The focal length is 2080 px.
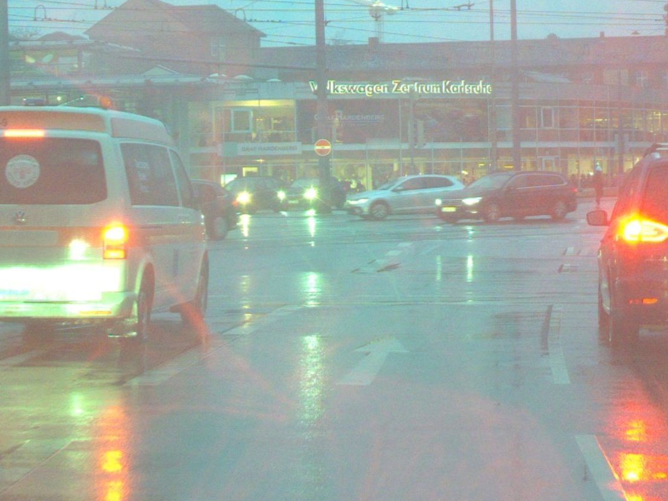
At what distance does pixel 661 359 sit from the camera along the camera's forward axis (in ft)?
56.9

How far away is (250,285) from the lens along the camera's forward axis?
58.5ft

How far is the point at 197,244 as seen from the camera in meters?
17.8

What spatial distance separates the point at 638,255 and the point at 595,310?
586mm

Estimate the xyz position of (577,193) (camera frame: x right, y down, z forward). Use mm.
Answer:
(2055, -477, 17497)

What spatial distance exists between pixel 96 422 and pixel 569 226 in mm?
4325

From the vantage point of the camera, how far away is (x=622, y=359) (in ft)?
57.5

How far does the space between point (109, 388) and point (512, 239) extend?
3.63 meters

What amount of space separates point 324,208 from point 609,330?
59543 mm

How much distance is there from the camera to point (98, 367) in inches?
699

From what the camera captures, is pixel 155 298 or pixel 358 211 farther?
pixel 358 211

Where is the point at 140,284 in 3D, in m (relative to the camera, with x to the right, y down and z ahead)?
(-1.65, 0.29, 17.83)

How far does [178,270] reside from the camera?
19291 mm

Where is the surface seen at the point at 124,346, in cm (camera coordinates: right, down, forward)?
(-178, 82, 1781)

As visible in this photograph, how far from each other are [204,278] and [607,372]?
16.1ft

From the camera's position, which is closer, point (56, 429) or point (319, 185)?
point (56, 429)

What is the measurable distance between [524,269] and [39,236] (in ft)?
13.5

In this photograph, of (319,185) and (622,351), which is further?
(319,185)

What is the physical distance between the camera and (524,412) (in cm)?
1734

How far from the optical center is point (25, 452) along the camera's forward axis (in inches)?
702

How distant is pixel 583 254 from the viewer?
17.5 metres
